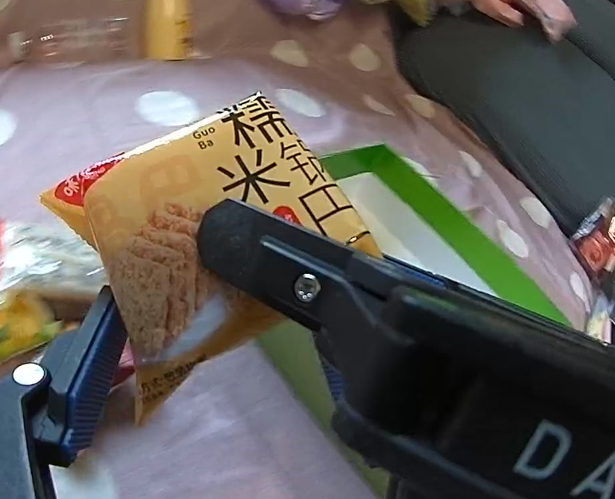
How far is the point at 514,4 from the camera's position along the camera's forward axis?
0.742m

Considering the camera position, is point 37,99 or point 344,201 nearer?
point 344,201

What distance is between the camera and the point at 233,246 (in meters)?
0.094

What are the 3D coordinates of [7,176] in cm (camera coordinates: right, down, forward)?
(-25.7, -5.7, 28.0)

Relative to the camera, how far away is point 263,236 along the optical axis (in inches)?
3.53

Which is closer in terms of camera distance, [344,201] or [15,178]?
[344,201]

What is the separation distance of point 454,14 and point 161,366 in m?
1.005

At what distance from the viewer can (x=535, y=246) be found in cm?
60.9

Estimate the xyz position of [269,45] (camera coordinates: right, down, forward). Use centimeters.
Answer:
(-5.9, -36.5, 67.2)

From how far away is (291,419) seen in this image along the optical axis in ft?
0.835

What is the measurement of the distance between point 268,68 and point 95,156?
0.377 meters

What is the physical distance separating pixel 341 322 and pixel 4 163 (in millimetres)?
359

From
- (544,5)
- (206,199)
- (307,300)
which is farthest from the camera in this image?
(544,5)

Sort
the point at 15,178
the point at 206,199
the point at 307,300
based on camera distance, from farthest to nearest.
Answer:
1. the point at 15,178
2. the point at 206,199
3. the point at 307,300

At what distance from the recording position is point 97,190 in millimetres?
105

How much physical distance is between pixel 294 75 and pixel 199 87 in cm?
21.2

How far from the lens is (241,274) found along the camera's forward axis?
0.301ft

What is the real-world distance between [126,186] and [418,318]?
0.089 m

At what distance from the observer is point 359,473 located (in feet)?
0.805

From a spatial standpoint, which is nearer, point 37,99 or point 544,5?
point 37,99

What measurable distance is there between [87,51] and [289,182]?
1.649ft

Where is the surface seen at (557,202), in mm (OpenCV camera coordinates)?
(517, -74, 723)

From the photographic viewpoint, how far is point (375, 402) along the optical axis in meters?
0.057
